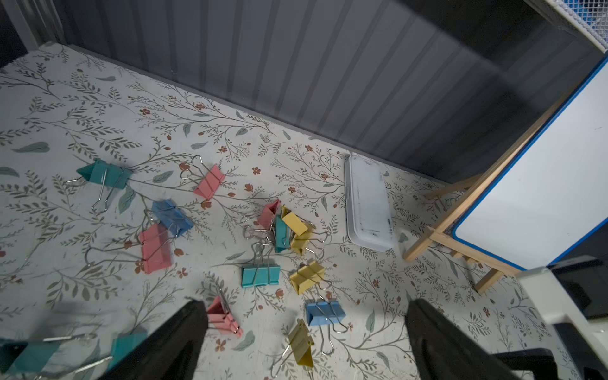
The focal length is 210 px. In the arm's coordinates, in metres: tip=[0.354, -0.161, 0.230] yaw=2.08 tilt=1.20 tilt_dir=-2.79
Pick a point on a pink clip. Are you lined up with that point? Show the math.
Pink clip: at (153, 238)
Going straight down, the gripper lands at: (235, 354)
Gap right in the image ≈ -0.124 m
Gap up in the image ≈ 0.104 m
Image right, in the arm's axes = (cos(yaw), sin(yaw)) = (cos(2.08), sin(2.08)) = (-0.487, 0.873)
Image up, in the arm's axes = (-sin(yaw), cos(yaw)) = (-0.873, -0.487)
Move = gap right · image right + gap up · image up = -0.124 · (-0.487, 0.873) + 0.104 · (-0.873, -0.487) = (-0.030, -0.159) m
Target = tip + move = (0.354, -0.161) + (-0.030, -0.159) = (0.324, -0.320) m
Length of the move = √((-0.030)² + (-0.159)²) = 0.162 m
Lined up (within 0.02 m)? 0.162 ≥ 0.02, so no
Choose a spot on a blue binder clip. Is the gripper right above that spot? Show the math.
Blue binder clip: at (258, 276)
Going straight down, the gripper lands at: (235, 354)
Gap right in the image ≈ 0.012 m
Gap up in the image ≈ 0.080 m
Image right, in the arm's axes = (cos(yaw), sin(yaw)) = (cos(2.08), sin(2.08)) = (-0.487, 0.873)
Image up, in the arm's axes = (-sin(yaw), cos(yaw)) = (-0.873, -0.487)
Move = gap right · image right + gap up · image up = 0.012 · (-0.487, 0.873) + 0.080 · (-0.873, -0.487) = (-0.076, -0.028) m
Target = tip + move = (0.354, -0.161) + (-0.076, -0.028) = (0.278, -0.189) m
Length of the move = √((-0.076)² + (-0.028)²) = 0.081 m
Lined up (within 0.02 m)? 0.081 ≥ 0.02, so no
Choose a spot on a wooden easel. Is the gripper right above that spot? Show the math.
Wooden easel: at (478, 182)
Going straight down, the gripper lands at: (235, 354)
Gap right in the image ≈ 0.321 m
Gap up in the image ≈ 0.209 m
Image right, in the arm's axes = (cos(yaw), sin(yaw)) = (cos(2.08), sin(2.08)) = (-0.487, 0.873)
Image up, in the arm's axes = (-sin(yaw), cos(yaw)) = (-0.873, -0.487)
Move = gap right · image right + gap up · image up = 0.321 · (-0.487, 0.873) + 0.209 · (-0.873, -0.487) = (-0.339, 0.178) m
Target = tip + move = (0.354, -0.161) + (-0.339, 0.178) = (0.015, 0.017) m
Length of the move = √((-0.339)² + 0.178²) = 0.383 m
Lined up (within 0.02 m)? 0.383 ≥ 0.02, so no
